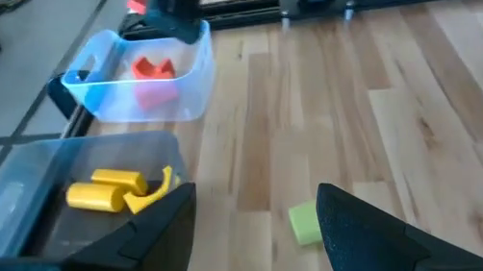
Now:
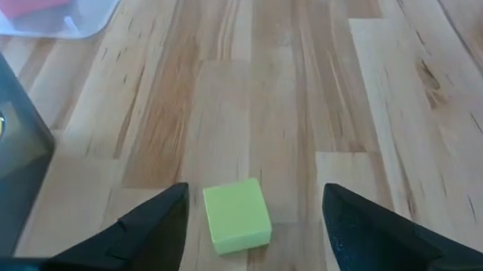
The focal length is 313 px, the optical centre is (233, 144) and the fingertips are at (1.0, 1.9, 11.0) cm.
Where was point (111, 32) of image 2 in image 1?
[209, 114]
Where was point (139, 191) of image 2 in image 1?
[248, 214]
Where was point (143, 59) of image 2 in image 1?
[234, 131]
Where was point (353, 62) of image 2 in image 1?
[373, 122]
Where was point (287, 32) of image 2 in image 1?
[325, 105]
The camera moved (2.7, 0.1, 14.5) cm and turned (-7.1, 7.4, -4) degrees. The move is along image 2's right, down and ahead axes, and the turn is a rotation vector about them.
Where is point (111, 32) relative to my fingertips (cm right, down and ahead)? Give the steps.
Match in image 1: (209, 114)
Lens distortion: small
Without the rotation = (209, 114) rotated by (7.1, -7.4, 4) degrees = (170, 70)
Shift in x = 170 - 111 = 59 px
Pixels from centre = 170 - 233 = -63 px
Depth = (focal length * move right - pixels from centre * move ahead) / shift = (313 * 2.7 - (-63) * 14.5) / 59 = (845.1 - (-913.5)) / 59 = 1758.6 / 59 = 29.8 cm
Right of the camera ≈ -11.7 cm
Down from the camera ≈ -10.9 cm
From the fingertips = (right, down, depth) - fingertips = (-11.7, -10.9, 29.8) - (1.0, 1.9, 11.0) = (-12.7, -12.8, 18.8) cm
Between the fingers? no
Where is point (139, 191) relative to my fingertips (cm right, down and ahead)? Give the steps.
Match in image 1: (248, 214)
Lens distortion: small
Without the rotation = (248, 214) rotated by (7.1, -7.4, 4) degrees = (204, 174)
Shift in x = 204 - 139 = 65 px
Pixels from centre = 204 - 233 = -29 px
Depth = (focal length * move right - pixels from centre * move ahead) / shift = (313 * 2.7 - (-29) * 14.5) / 65 = (845.1 - (-420.5)) / 65 = 1265.6 / 65 = 19.5 cm
Right of the camera = (x - centre x) * depth / focal length = (139 - 233) * 19.5 / 313 = -5.9 cm
Down from the camera = (y - centre y) * depth / focal length = (191 - 144) * 19.5 / 313 = 2.9 cm
From the fingertips = (right, down, depth) - fingertips = (-5.9, 2.9, 19.5) - (1.0, 1.9, 11.0) = (-6.9, 1.0, 8.5) cm
Between the fingers? no
